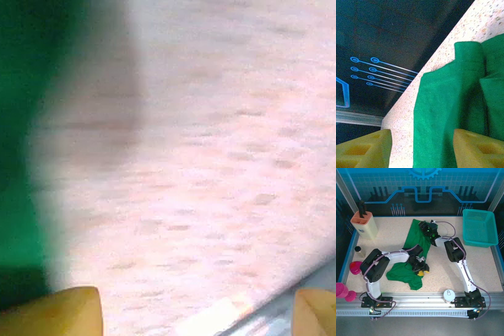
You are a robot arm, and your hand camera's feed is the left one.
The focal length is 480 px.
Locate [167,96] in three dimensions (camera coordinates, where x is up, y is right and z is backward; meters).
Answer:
(0.013, 0.000, -0.085)

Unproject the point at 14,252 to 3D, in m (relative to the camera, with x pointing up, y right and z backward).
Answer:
(-0.015, -0.028, -0.090)

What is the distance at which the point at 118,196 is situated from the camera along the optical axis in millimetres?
98

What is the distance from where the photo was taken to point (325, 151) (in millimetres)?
147

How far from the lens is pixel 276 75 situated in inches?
3.96

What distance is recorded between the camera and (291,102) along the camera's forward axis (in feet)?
0.37

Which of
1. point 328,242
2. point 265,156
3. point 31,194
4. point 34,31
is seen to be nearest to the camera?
point 34,31

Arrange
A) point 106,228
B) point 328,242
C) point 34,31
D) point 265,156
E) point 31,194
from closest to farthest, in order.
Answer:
point 34,31, point 31,194, point 106,228, point 265,156, point 328,242

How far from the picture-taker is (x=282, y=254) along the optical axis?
7.78 inches

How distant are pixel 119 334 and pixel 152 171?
0.241 ft

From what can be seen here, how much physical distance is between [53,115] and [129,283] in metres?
0.07

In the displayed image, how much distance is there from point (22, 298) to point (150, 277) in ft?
0.13

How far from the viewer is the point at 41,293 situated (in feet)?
0.35

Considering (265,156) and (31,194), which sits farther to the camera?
(265,156)

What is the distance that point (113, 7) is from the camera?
2.56 inches

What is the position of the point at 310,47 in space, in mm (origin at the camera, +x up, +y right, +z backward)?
(26, 31, -101)

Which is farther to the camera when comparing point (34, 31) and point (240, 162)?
point (240, 162)

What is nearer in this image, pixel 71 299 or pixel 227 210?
pixel 71 299

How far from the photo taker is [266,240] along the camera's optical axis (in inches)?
6.78

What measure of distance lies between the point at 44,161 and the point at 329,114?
0.276 feet

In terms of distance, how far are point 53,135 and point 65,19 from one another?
0.80 inches

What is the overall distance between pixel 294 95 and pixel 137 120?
0.04 metres

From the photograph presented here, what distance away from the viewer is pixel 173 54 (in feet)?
0.26
